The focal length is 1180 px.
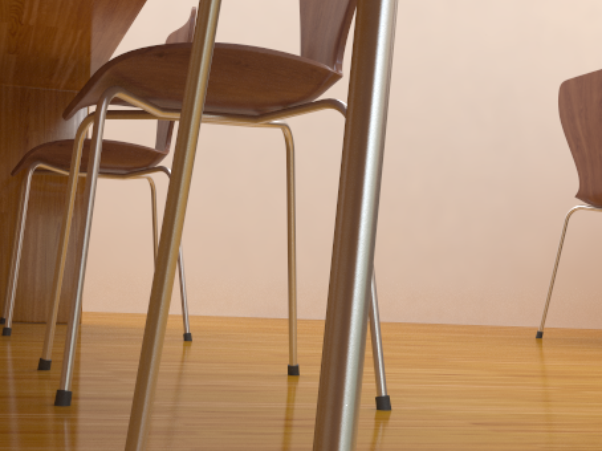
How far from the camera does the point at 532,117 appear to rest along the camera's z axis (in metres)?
3.98

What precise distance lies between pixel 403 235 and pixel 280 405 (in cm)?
256

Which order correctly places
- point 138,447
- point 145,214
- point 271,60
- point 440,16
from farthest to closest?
point 440,16 > point 145,214 > point 271,60 > point 138,447

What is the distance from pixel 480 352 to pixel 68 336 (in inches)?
54.2

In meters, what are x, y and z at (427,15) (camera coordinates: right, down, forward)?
(0.41, -0.68, 3.89)

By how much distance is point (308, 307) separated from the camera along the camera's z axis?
3.77 m

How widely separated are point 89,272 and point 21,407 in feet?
7.92

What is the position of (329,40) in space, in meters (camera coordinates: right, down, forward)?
(0.04, -0.23, 1.49)

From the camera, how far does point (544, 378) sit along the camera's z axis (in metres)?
1.86

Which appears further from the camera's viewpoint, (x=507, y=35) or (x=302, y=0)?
(x=507, y=35)

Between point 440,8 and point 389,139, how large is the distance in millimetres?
464

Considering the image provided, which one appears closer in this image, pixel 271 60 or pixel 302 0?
pixel 271 60

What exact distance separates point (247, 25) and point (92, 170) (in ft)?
8.25

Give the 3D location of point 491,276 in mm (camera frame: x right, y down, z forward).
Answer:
(638, 172, 3933)

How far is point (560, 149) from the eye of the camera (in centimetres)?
401

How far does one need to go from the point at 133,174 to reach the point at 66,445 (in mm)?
1601

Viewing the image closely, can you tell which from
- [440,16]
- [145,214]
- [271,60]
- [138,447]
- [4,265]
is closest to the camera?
[138,447]

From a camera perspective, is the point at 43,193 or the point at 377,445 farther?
the point at 43,193

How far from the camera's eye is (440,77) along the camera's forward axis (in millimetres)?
3903

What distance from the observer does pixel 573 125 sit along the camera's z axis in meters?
3.11

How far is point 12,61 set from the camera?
2.48 m

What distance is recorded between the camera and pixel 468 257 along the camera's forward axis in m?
3.91

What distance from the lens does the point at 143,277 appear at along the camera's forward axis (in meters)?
3.63
